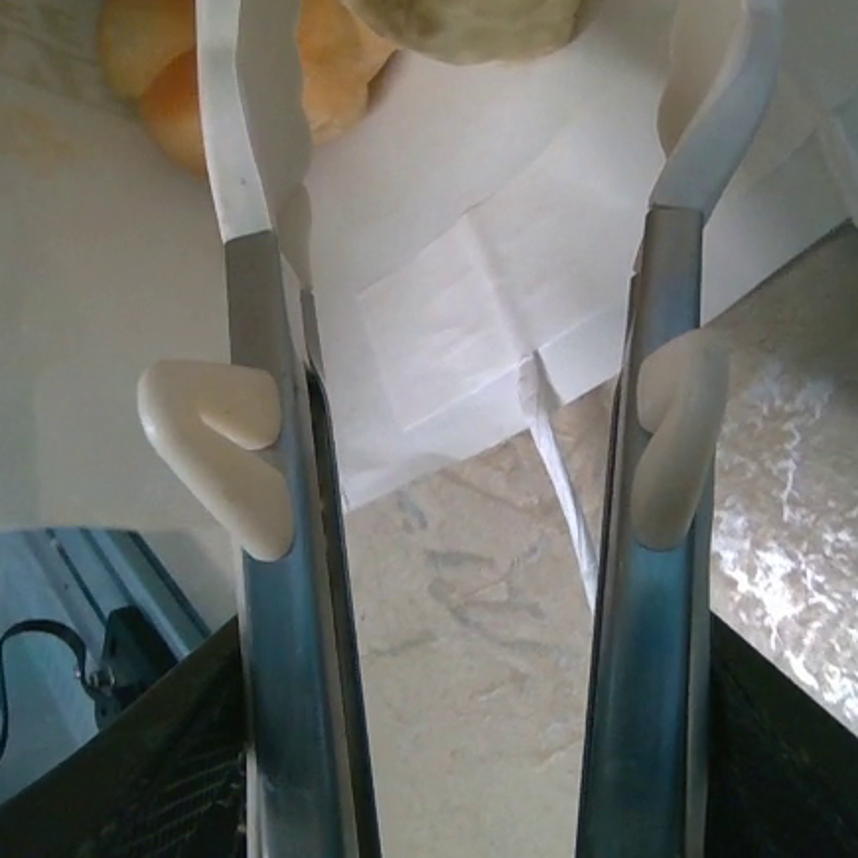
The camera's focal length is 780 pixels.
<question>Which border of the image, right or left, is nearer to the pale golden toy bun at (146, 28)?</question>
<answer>Left.</answer>
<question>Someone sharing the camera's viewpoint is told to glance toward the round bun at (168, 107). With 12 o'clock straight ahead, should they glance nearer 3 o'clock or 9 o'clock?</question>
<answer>9 o'clock.</answer>
